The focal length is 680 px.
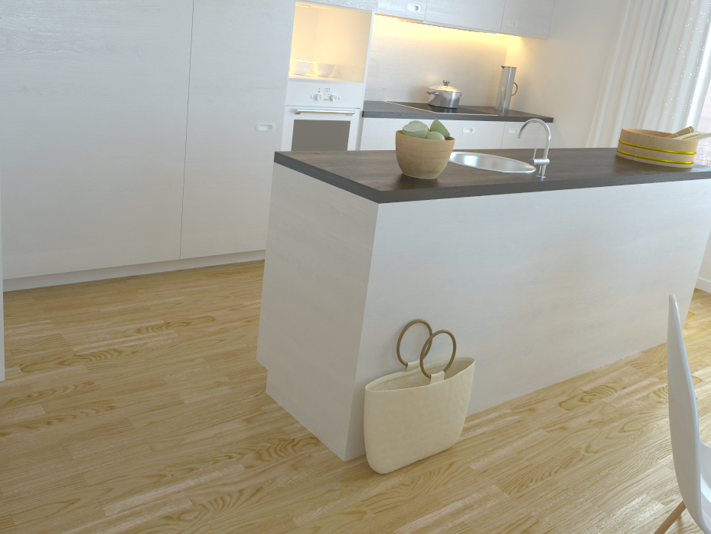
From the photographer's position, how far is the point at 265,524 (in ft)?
6.61

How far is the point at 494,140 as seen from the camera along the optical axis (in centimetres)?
509

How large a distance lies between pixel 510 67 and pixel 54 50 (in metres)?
3.68

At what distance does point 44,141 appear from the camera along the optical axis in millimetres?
3084

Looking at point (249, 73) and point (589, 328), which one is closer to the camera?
point (589, 328)

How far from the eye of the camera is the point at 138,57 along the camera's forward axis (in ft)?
10.6

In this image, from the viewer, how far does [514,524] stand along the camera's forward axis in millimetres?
2160

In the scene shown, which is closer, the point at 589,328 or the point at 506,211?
the point at 506,211

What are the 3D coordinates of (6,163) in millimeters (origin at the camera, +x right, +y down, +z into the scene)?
(-1581, -467, 3015)

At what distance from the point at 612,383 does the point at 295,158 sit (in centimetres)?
185

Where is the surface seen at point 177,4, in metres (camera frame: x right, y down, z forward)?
(-0.87, -1.29, 3.25)

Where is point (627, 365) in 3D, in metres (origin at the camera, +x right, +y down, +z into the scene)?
(1.34, 0.48, 3.40)

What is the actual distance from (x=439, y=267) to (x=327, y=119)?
201 cm

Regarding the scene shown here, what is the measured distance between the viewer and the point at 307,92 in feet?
12.9

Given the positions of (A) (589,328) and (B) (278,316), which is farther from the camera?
(A) (589,328)

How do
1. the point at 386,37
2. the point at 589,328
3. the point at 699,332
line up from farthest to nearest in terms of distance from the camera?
the point at 386,37 > the point at 699,332 > the point at 589,328

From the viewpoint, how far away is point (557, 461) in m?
2.52

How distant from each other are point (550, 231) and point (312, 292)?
999mm

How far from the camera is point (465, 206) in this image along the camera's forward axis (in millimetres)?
2315

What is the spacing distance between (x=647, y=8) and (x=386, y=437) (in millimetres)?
3928

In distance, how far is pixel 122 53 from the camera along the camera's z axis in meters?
3.17

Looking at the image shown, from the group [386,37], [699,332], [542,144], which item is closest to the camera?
[699,332]

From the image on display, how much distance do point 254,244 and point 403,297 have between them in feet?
6.32
